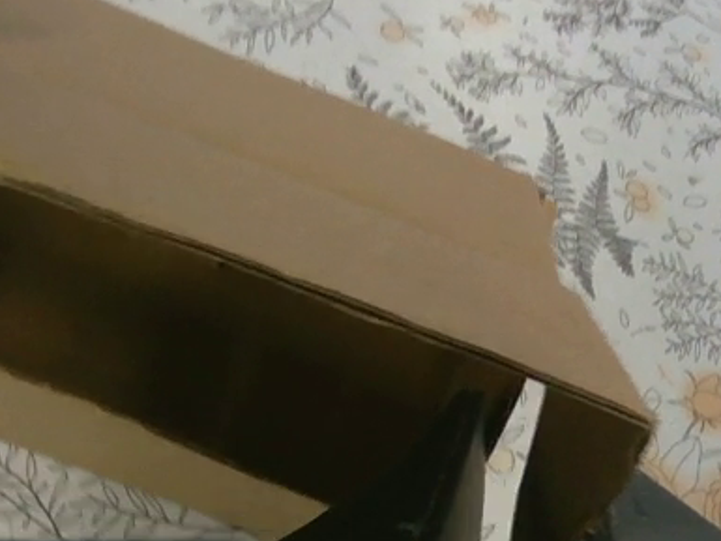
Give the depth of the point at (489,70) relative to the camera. It's 30.5 centimeters away.
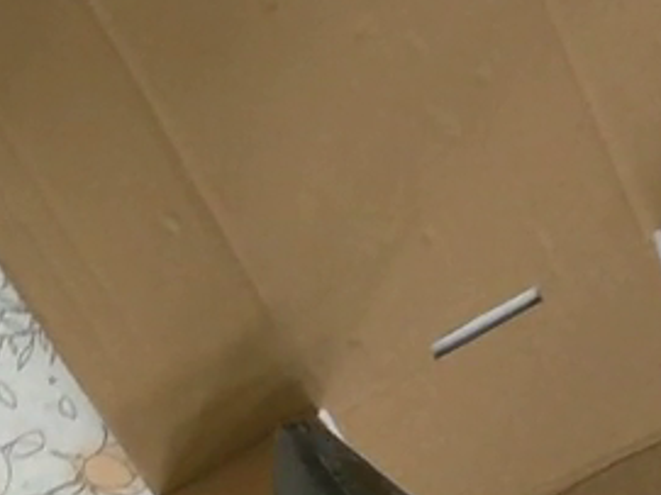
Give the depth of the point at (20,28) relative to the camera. It's 22.2 centimeters away.
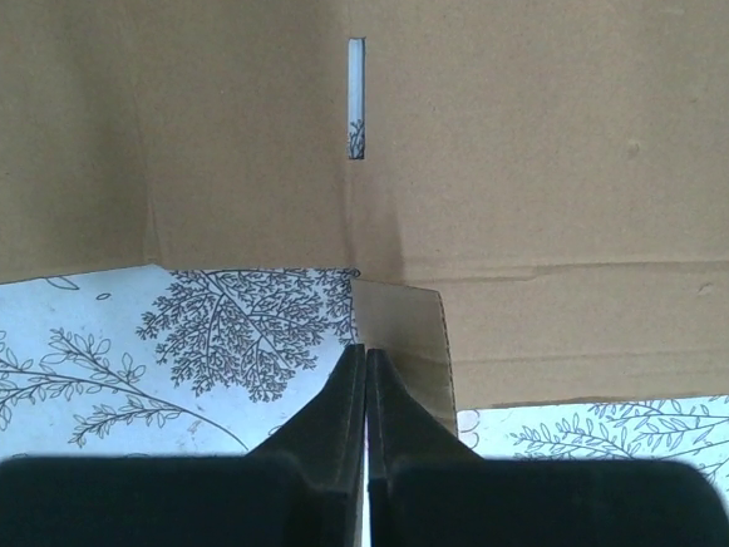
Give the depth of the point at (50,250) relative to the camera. It's 14.7 centimeters away.
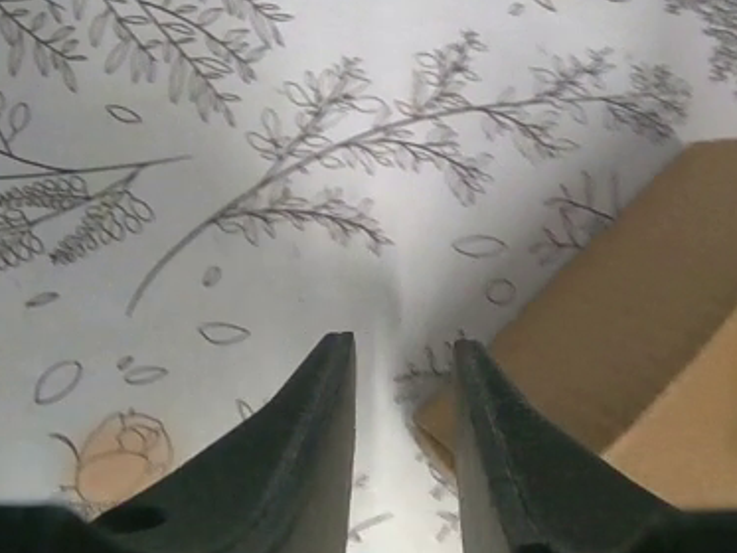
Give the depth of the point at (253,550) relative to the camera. It's 6.4 centimeters away.
